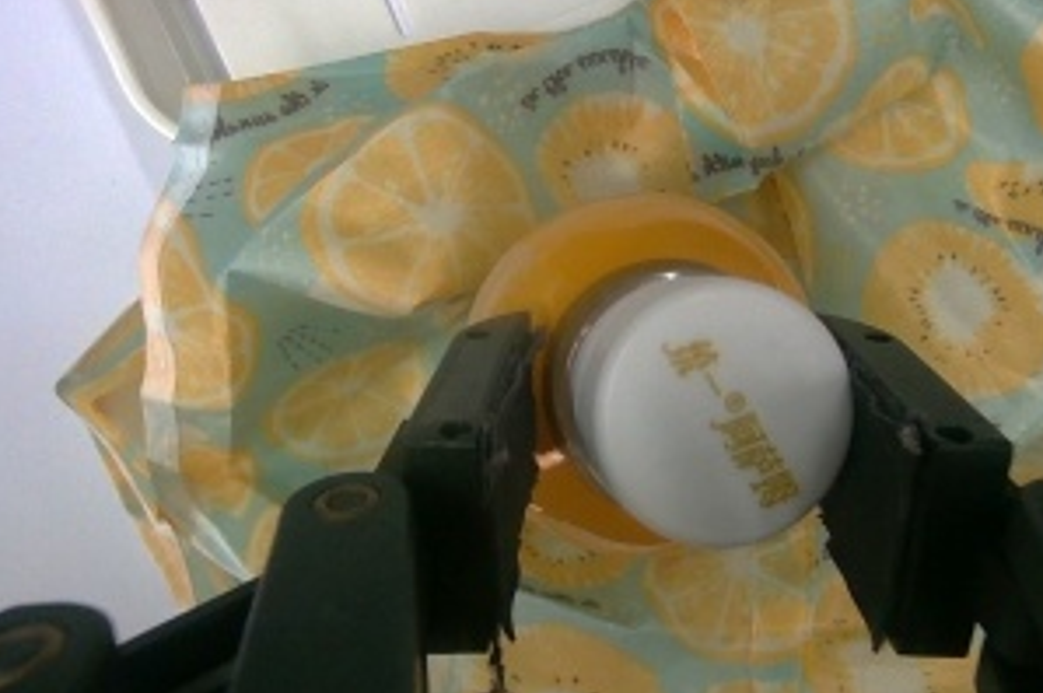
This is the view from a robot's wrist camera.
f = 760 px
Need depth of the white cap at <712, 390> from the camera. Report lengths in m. ~0.09 m
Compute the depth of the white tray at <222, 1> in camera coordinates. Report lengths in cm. ~22 cm
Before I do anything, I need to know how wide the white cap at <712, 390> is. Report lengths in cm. ~3 cm
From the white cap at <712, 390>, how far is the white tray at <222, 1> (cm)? ~21 cm
